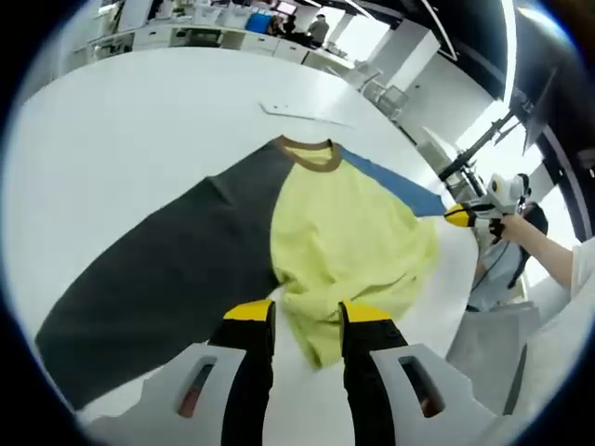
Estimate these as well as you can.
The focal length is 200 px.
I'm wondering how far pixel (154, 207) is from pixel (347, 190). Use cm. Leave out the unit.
27.3
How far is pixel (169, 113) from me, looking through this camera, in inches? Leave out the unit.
9.4
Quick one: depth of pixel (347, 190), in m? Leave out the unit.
0.312
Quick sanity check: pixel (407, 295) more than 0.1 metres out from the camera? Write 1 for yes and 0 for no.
1
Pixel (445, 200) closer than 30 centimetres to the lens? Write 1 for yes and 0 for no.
0
